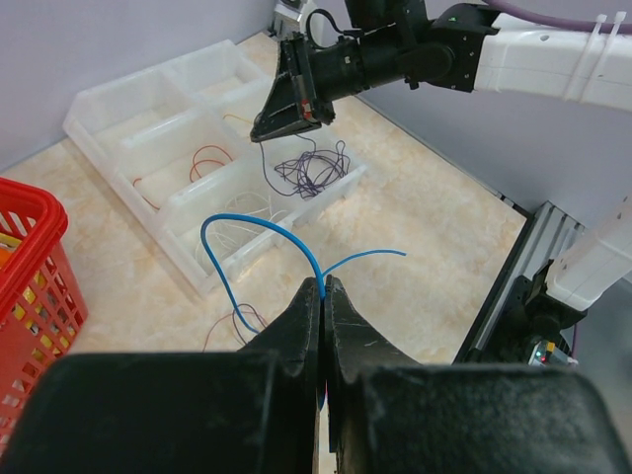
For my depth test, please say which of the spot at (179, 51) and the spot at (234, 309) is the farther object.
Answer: Looks like the spot at (179, 51).
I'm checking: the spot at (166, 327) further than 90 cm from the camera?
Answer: no
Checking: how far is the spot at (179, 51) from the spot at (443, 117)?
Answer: Looks like 54.7 cm.
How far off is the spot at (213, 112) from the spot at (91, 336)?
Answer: Estimated: 37.2 cm.
